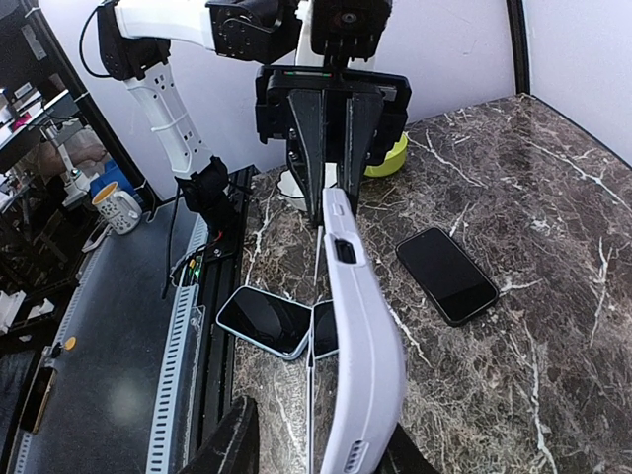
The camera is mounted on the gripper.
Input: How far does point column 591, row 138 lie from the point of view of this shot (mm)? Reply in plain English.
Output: The distance from the camera to point column 591, row 138 is 467 millimeters.
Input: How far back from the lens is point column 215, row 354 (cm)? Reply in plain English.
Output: Point column 215, row 354 has a depth from the camera of 44.4 centimeters.
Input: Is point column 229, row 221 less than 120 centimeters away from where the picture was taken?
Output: Yes.
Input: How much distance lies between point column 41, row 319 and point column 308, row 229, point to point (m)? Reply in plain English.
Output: Taking depth into account, point column 41, row 319 and point column 308, row 229 are 0.704 meters apart.
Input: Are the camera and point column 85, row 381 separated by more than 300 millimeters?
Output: Yes.
